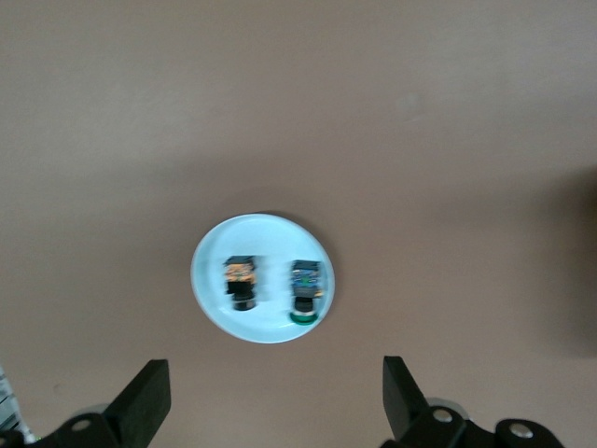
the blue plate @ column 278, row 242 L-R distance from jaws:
Left: 20 mm
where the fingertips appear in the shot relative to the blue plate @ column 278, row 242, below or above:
Below
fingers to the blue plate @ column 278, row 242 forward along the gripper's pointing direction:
304 mm
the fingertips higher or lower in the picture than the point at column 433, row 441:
Higher
